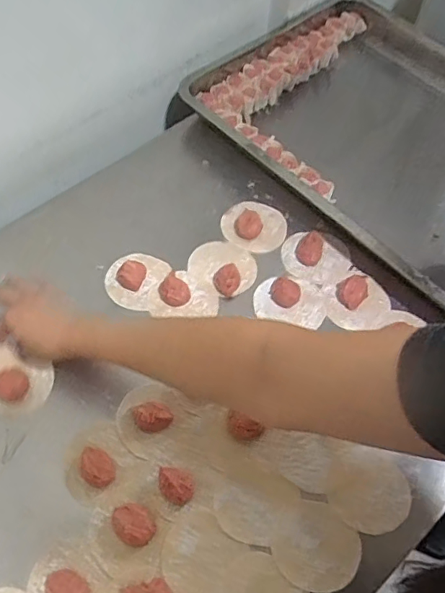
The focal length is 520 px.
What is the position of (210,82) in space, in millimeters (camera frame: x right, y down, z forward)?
(-19, -320, 808)

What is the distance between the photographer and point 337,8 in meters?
0.889

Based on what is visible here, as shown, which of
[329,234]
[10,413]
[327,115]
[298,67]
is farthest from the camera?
[327,115]

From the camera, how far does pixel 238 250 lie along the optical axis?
675 millimetres

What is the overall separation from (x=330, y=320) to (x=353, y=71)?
459mm

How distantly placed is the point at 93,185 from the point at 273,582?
20.53 inches

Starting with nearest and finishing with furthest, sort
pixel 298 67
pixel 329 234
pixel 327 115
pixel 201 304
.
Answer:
pixel 201 304, pixel 329 234, pixel 298 67, pixel 327 115

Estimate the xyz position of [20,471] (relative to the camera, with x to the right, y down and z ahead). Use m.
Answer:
(-0.208, 0.180, 0.516)

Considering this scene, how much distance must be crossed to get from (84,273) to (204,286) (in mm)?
154

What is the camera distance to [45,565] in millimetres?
470

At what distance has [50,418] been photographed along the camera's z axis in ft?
1.788

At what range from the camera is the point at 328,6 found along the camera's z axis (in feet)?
2.871

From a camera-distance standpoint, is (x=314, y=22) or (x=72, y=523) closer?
(x=72, y=523)

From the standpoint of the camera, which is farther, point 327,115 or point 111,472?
point 327,115

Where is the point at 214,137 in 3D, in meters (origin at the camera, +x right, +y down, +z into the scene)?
(-0.013, -0.229, 0.772)

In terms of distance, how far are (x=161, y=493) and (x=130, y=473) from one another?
39mm

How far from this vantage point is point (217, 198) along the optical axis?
2.380 ft

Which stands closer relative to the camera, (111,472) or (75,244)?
(111,472)

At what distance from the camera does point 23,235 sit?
66.0 centimetres

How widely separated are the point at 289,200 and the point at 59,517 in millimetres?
482

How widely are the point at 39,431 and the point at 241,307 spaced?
10.56 inches

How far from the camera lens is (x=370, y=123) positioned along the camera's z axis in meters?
0.993

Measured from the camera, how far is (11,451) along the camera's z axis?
1.726 ft
